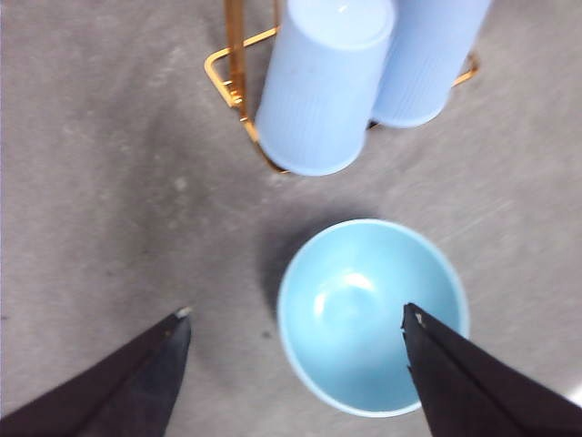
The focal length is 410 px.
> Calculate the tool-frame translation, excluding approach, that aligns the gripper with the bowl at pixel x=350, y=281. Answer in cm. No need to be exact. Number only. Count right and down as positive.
(4, 9)
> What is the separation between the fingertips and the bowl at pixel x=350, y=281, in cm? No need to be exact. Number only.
20
